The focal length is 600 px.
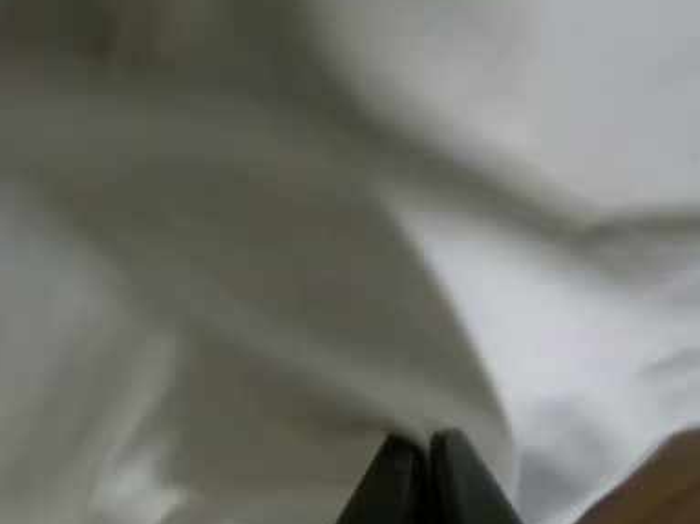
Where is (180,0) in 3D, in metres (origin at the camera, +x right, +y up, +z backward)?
(-0.035, 0.055, -0.128)

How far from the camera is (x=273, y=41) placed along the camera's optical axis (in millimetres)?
136

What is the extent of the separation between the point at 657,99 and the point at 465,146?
2.56 inches

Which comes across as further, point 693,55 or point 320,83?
point 693,55

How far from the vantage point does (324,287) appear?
0.17 meters

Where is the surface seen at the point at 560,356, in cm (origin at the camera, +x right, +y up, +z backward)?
(7.2, -3.3, -19.7)

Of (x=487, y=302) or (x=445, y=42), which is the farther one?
(x=487, y=302)

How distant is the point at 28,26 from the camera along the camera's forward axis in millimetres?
125

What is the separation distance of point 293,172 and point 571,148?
80mm

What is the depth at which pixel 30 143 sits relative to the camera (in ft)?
0.44

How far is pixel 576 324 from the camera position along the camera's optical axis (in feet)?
0.64

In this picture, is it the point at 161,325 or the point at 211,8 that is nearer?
the point at 211,8

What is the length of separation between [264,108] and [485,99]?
57 mm

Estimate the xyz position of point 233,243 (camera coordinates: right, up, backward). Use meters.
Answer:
(-0.029, 0.005, -0.158)

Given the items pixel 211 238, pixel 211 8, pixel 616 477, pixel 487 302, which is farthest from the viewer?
pixel 616 477

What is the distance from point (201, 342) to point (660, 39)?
155 mm

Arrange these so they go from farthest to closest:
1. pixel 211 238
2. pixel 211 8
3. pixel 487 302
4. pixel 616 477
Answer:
1. pixel 616 477
2. pixel 487 302
3. pixel 211 238
4. pixel 211 8

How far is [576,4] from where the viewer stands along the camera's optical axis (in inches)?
5.88

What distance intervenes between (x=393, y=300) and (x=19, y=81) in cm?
10.3

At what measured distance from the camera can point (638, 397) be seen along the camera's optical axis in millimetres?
214

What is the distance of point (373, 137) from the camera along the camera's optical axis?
0.496 ft

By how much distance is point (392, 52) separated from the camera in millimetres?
142
